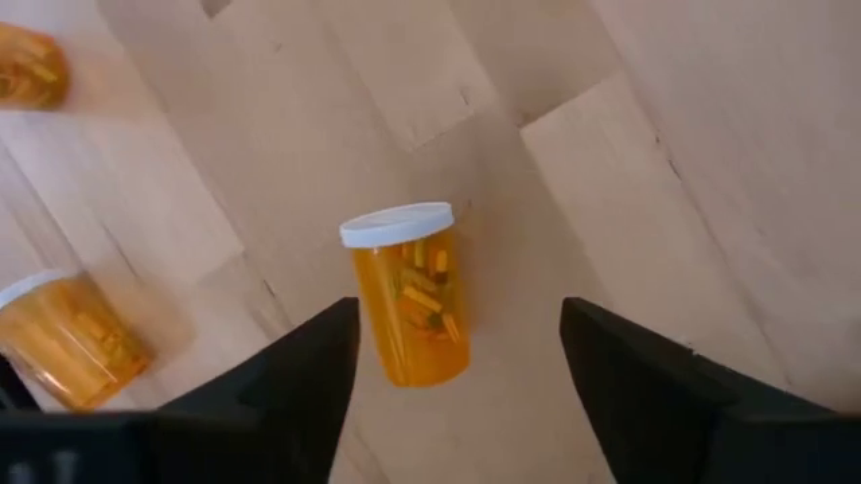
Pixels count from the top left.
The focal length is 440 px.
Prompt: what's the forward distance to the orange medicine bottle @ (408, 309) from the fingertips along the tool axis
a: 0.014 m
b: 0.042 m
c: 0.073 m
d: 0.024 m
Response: b: 0.042 m

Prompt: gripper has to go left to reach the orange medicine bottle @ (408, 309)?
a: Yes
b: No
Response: a: Yes

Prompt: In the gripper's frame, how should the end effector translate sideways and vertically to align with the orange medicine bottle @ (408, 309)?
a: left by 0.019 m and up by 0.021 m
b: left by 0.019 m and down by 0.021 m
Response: b: left by 0.019 m and down by 0.021 m

